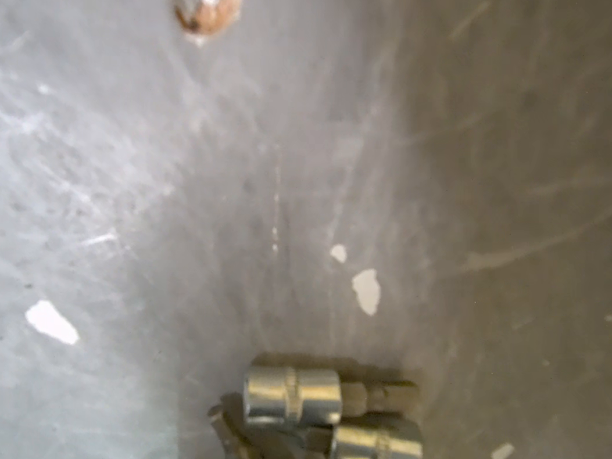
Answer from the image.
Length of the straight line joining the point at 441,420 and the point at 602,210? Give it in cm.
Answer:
Around 4.8 centimeters, point to point.
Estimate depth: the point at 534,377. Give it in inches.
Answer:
Roughly 3.5 inches from the viewpoint.
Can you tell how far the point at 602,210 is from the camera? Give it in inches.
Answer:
3.1 inches.
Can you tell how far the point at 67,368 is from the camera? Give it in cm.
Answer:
The depth is 7.1 centimeters.
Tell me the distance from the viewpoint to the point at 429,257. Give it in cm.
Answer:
Its depth is about 7.5 centimeters.
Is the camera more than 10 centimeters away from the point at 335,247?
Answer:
Nope.
